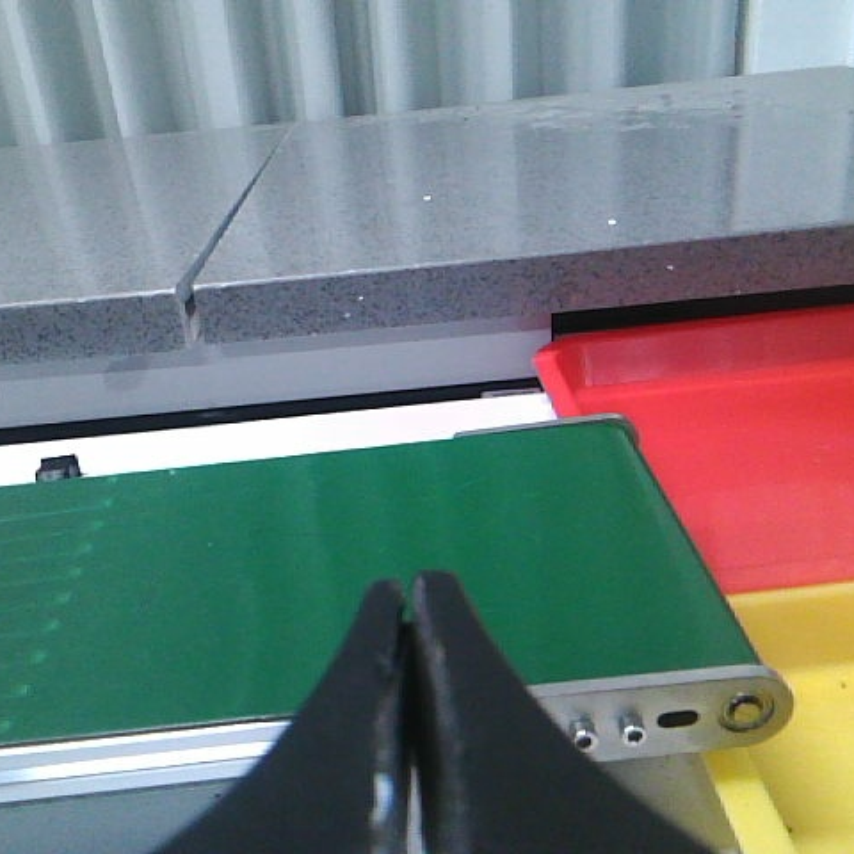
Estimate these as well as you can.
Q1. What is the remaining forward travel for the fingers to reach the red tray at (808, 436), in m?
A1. 0.353 meters

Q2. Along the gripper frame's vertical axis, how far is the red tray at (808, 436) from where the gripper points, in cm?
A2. Down by 11.5 centimeters

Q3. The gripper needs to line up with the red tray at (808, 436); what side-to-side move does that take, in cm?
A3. Right by 21.8 centimeters

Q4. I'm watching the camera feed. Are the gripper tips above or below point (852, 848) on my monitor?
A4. Above

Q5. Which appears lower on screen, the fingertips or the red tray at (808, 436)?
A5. The fingertips

